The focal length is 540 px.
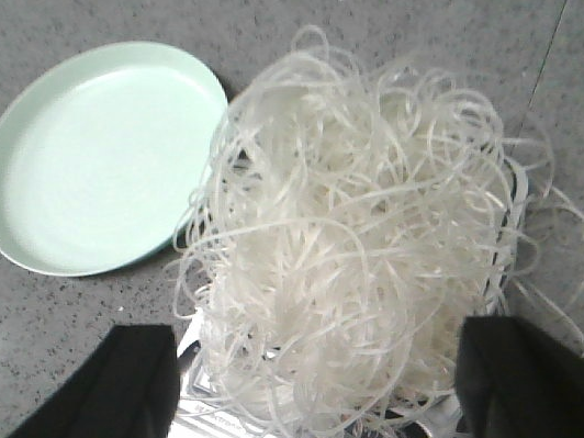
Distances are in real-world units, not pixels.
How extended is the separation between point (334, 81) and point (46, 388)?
0.249 m

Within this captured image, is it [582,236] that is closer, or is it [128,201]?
[582,236]

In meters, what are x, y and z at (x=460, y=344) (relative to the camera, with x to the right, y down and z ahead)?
(0.032, 0.024, 0.104)

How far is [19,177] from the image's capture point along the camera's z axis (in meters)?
0.400

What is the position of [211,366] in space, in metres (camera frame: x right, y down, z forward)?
(-0.039, 0.071, 0.264)

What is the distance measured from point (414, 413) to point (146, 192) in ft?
0.737

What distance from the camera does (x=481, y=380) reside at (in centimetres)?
9.2

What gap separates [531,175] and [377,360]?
0.550 feet

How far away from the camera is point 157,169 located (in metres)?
0.379

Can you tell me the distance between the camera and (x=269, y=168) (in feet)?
0.816

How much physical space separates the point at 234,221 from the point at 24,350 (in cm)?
19.0

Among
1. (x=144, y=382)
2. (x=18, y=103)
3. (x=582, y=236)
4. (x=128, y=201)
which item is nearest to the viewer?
(x=144, y=382)

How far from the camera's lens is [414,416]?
0.257m

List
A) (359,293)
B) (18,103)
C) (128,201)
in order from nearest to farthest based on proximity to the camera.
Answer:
(359,293)
(128,201)
(18,103)

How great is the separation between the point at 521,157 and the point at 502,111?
35 millimetres

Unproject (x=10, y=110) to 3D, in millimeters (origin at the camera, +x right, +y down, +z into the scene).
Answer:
(-210, -81, 412)

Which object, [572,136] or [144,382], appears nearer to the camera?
[144,382]

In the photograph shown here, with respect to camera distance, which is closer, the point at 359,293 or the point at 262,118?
the point at 359,293

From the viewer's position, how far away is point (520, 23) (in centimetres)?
37.1

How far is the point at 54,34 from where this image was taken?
0.457 meters

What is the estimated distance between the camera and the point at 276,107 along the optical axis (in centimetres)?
26.4

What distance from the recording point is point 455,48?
373mm

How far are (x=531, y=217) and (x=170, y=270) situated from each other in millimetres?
223
